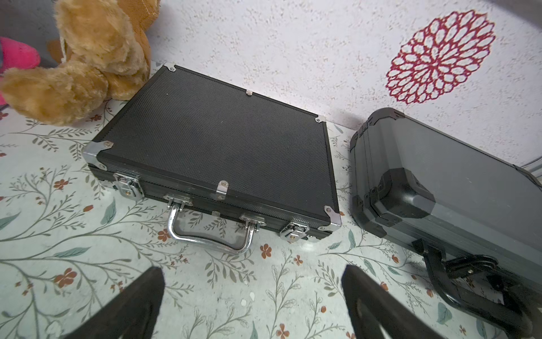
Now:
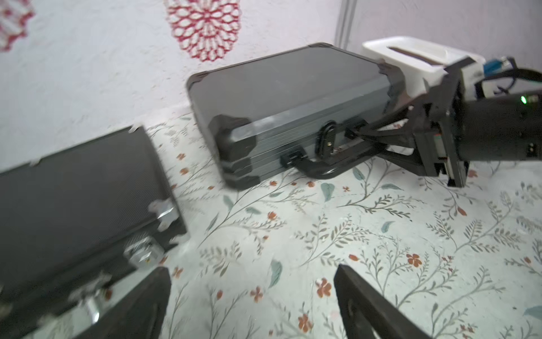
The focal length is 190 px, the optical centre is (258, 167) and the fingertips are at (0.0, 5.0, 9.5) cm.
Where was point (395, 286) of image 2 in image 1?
out of view
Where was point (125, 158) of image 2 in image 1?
[308, 143]
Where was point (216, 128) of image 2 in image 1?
[403, 180]
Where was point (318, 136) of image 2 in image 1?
[468, 257]
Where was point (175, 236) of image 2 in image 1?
[313, 236]
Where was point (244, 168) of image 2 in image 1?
[387, 220]
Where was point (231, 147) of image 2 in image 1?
[403, 203]
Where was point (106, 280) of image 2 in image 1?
[263, 225]
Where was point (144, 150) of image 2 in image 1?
[323, 147]
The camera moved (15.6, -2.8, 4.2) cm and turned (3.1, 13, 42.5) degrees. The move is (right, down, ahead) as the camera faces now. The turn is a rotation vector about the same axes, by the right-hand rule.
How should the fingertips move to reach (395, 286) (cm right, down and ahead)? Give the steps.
Same point in image 1: out of view, so can't triangulate
Estimated depth: about 18.3 cm
Right of the camera: about 13.4 cm
Down from the camera: about 10.7 cm
Offset = (right, down, depth) - fingertips = (13.4, 10.7, 18.3) - (0.0, 5.0, 9.5) = (13.4, 5.7, 8.8) cm
Between the fingers? no
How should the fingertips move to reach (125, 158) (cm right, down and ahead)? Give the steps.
Same point in image 1: (308, 143)
Lens distortion: small
Corrected for the turn = (308, 143) rotated by (-3.1, -13, -42.5) degrees = (243, 141)
Shift in x = 243 - 125 = 118 px
Pixels from centre = 243 - 258 = -15 px
Depth = (focal length * move right - pixels from centre * move ahead) / shift = (190 * 15.6 - (-15) * 4.2) / 118 = (2964 - (-63)) / 118 = 3027 / 118 = 25.7 cm
Right of the camera = (x - centre x) * depth / focal length = (125 - 258) * 25.7 / 190 = -18.0 cm
Down from the camera = (y - centre y) * depth / focal length = (158 - 167) * 25.7 / 190 = -1.2 cm
Offset = (right, down, depth) - fingertips = (-18.0, -1.2, 25.7) - (0.0, 5.0, 9.5) = (-18.0, -6.2, 16.2) cm
Between the fingers? no
